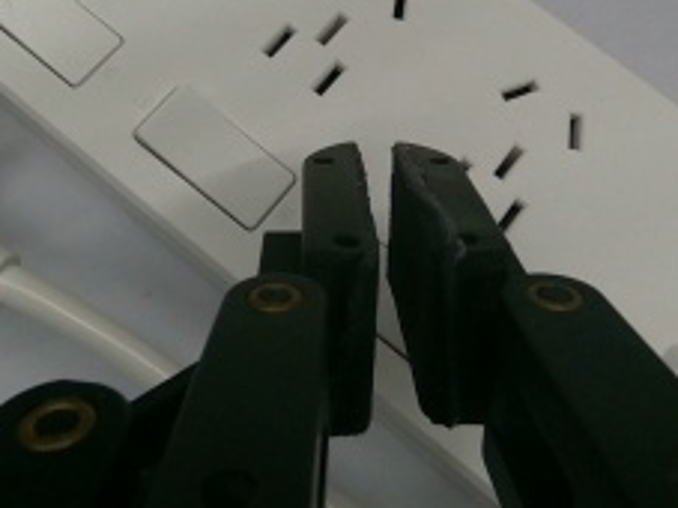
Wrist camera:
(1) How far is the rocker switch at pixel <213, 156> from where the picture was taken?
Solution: Looks like 12 centimetres.
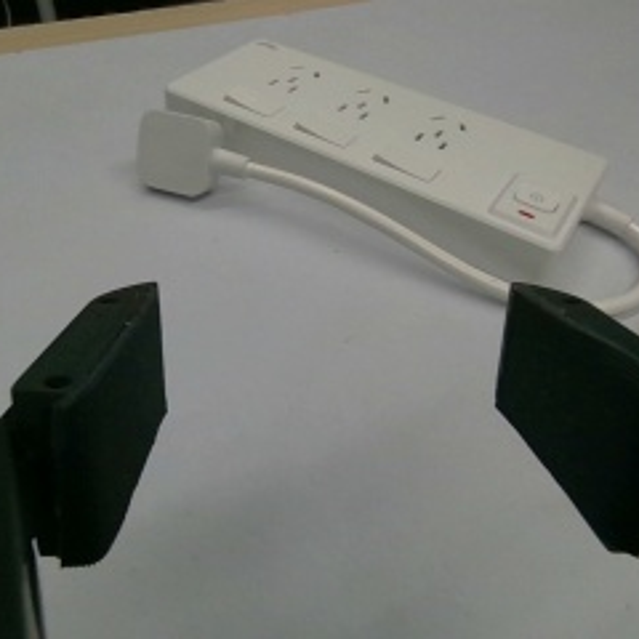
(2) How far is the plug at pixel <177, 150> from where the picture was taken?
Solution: Looks like 27 centimetres.
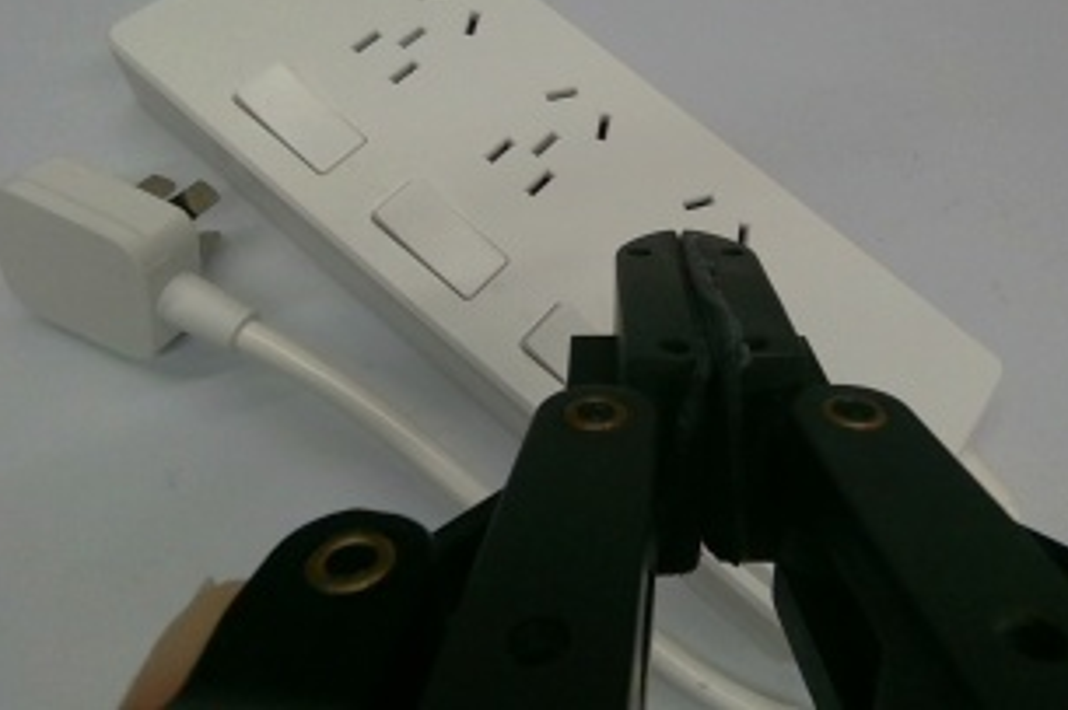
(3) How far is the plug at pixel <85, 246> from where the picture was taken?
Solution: Looks like 15 centimetres.
